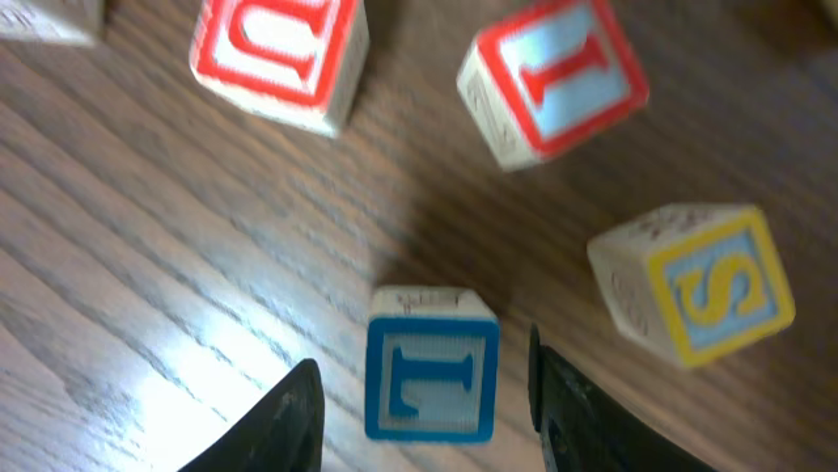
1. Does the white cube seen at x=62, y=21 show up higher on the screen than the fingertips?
Yes.
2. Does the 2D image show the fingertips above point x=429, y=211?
No.
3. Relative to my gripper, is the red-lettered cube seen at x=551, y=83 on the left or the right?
Right.
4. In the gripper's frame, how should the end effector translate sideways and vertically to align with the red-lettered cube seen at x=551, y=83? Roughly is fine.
Right: 3 centimeters and up: 6 centimeters.
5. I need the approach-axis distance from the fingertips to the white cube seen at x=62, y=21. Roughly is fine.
Approx. 4 centimeters.
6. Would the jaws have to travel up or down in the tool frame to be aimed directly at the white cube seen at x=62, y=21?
Up.
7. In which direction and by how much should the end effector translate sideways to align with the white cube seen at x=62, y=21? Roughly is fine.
Left: 9 centimeters.
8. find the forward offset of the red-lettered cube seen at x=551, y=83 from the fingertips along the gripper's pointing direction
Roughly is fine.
Approx. 3 centimeters.
